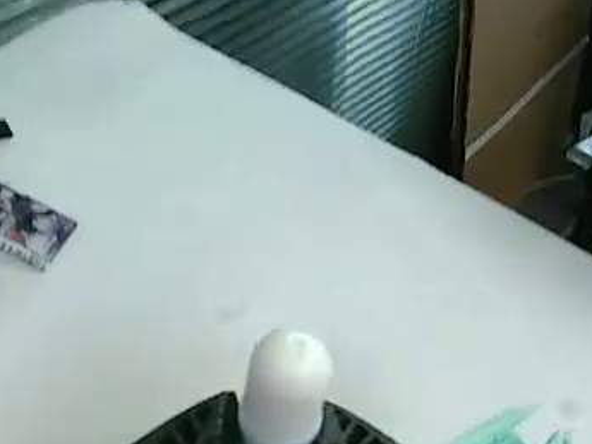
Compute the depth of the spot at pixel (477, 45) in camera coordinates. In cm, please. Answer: About 117.1 cm.
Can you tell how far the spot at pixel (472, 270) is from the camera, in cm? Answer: It's roughly 53.1 cm from the lens.
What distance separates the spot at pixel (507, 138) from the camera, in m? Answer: Depth: 1.378 m.
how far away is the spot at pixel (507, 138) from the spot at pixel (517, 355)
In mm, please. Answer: About 956 mm apart.
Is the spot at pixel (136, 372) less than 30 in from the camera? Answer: Yes.
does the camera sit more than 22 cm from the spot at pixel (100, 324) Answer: Yes.
